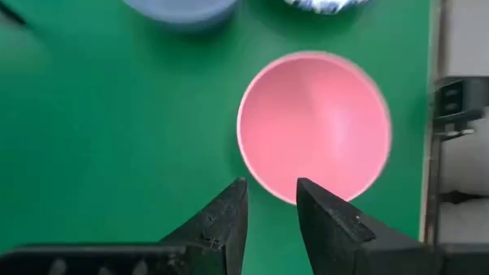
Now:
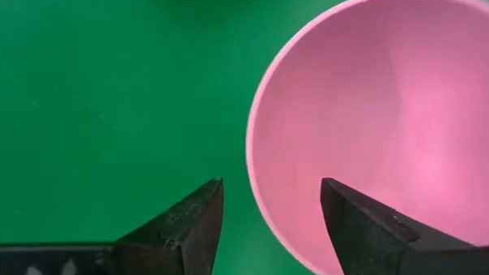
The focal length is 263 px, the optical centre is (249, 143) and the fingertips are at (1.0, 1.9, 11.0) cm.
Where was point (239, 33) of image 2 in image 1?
[220, 75]
